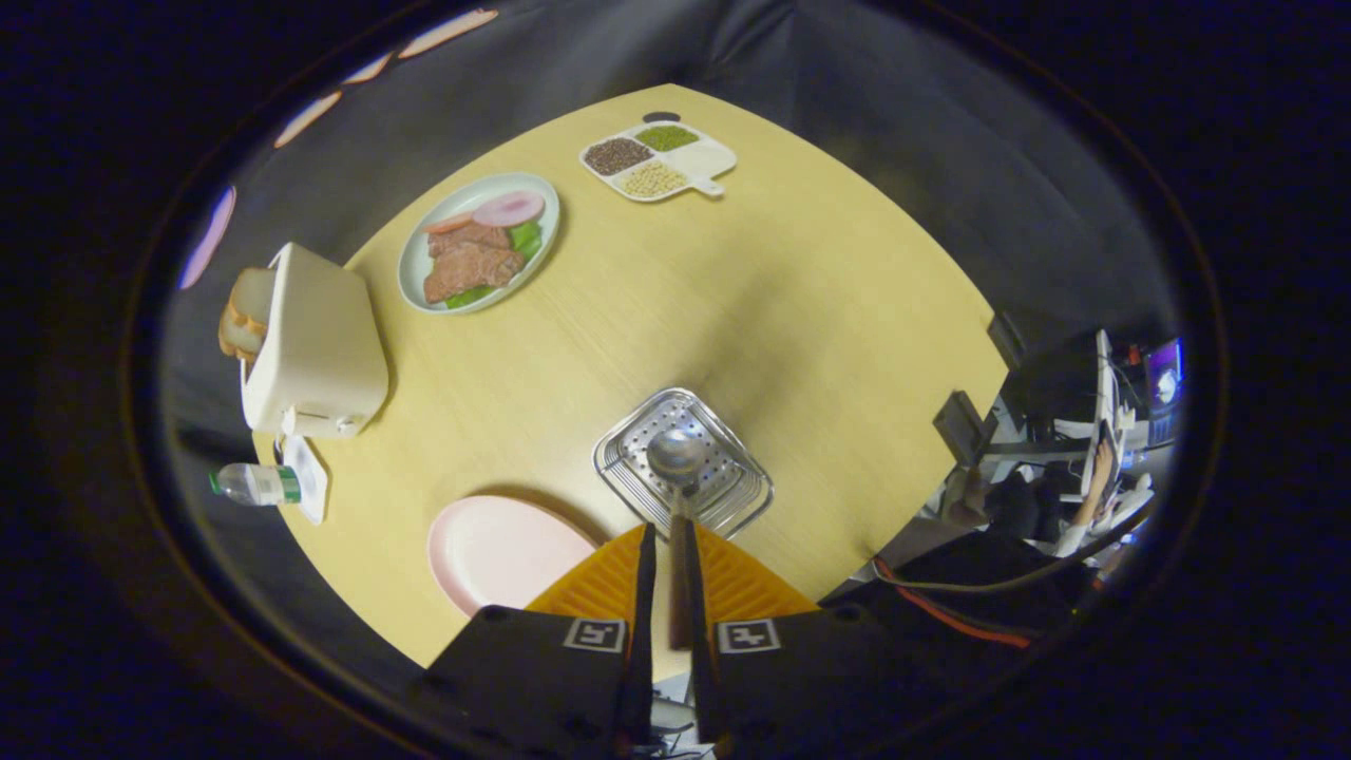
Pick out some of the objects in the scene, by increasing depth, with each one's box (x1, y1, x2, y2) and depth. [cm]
1. pink plate: [427, 495, 596, 616]; 26.0 cm
2. cooked meat slice: [424, 242, 525, 304]; 26.1 cm
3. cooked meat slice: [429, 222, 511, 259]; 27.2 cm
4. white divided dish: [398, 172, 560, 315]; 27.8 cm
5. green lettuce leaf: [509, 221, 543, 263]; 28.4 cm
6. white divided dish: [578, 120, 737, 203]; 32.1 cm

